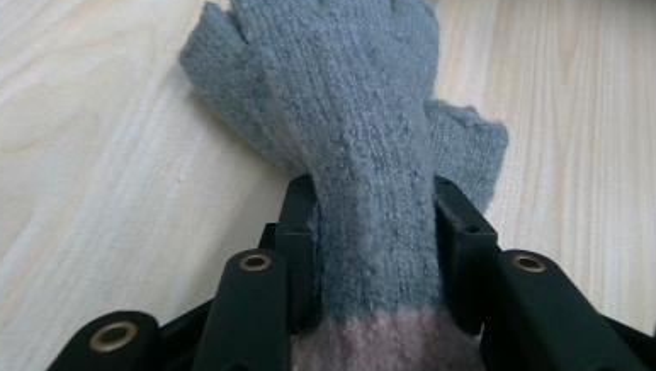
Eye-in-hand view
The distance between the camera and pixel [420, 222] comes out to 3.3 inches.
The distance from the camera to the grey glove at pixel [350, 121] is 3.4 inches.
From the lens, pixel [102, 290] is about 3.9 inches away.
